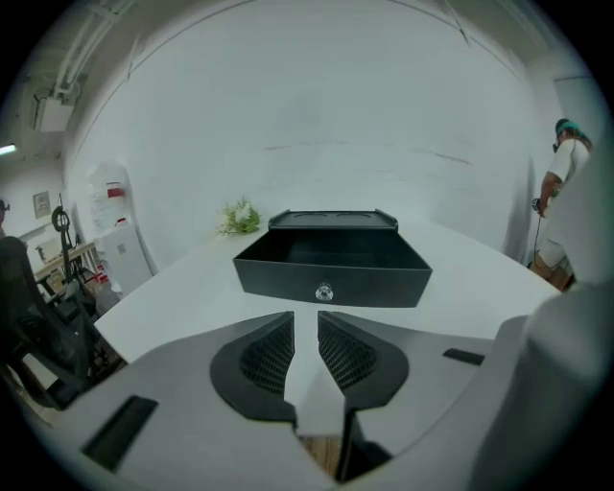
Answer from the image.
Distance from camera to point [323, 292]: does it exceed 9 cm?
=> yes
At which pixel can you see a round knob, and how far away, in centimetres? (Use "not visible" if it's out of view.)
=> [324, 291], 16 cm
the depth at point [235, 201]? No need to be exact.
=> 59 cm
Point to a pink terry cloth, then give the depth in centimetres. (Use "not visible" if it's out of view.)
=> not visible
